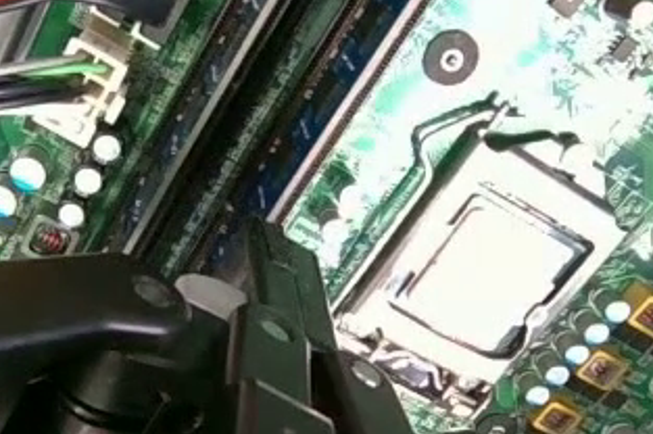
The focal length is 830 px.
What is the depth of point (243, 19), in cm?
15.9
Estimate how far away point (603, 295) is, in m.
0.206
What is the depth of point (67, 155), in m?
0.183
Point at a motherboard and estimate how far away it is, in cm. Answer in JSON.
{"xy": [558, 134], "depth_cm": 18.6}
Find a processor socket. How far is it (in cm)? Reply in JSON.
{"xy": [503, 238], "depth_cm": 19.5}
